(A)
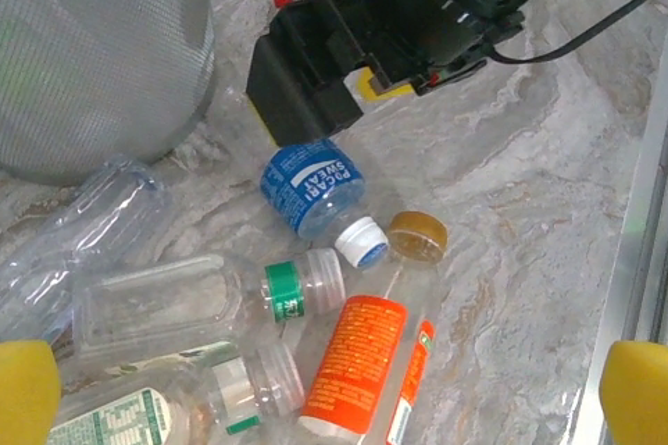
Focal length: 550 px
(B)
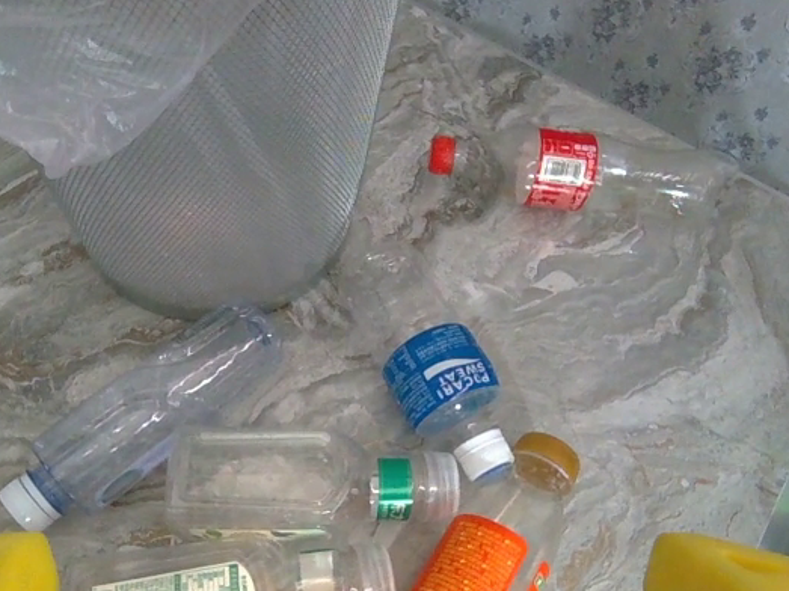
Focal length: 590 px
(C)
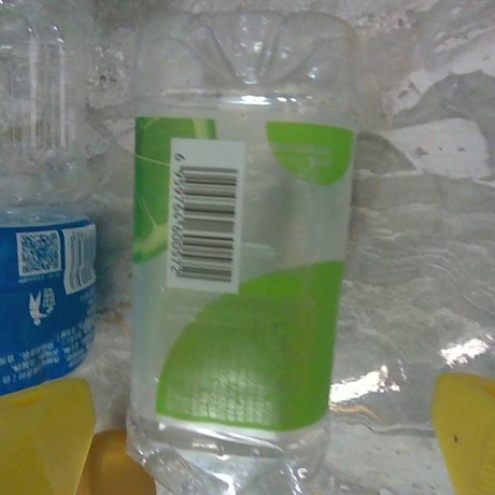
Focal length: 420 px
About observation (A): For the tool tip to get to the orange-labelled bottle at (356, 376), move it 1.6 centimeters right, 15.6 centimeters down and 14.8 centimeters forward.
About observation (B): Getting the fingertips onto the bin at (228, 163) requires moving 6.0 centimeters left, 2.6 centimeters up and 23.7 centimeters forward.
